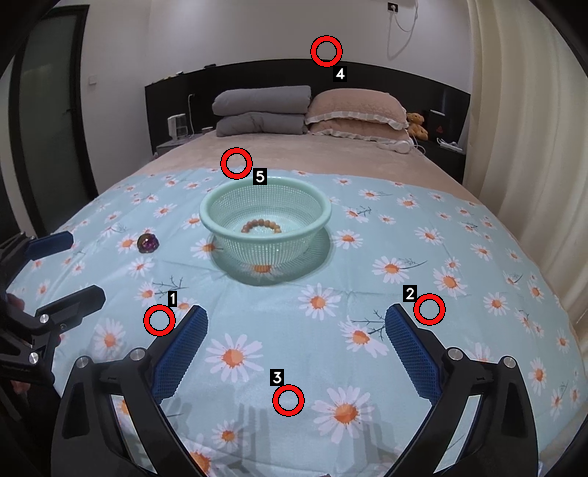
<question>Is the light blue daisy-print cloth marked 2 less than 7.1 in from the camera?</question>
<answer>no</answer>
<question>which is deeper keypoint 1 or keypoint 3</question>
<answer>Keypoint 1 is the farther one.</answer>
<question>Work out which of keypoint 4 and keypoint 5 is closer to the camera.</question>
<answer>Keypoint 5 is the nearer one.</answer>
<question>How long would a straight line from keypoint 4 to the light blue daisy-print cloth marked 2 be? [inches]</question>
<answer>Around 74.4 in, point to point.</answer>
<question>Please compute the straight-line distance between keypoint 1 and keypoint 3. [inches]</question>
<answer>~7.4 in</answer>
